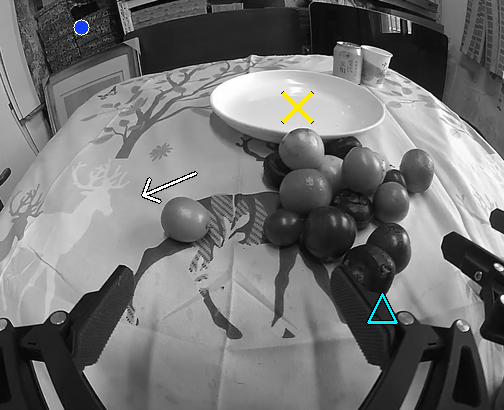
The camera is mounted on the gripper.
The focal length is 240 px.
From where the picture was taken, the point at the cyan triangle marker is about 0.074m away.
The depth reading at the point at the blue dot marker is 0.789m.
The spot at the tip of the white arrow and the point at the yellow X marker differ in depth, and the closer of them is the spot at the tip of the white arrow.
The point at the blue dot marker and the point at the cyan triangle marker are 1.603m apart.
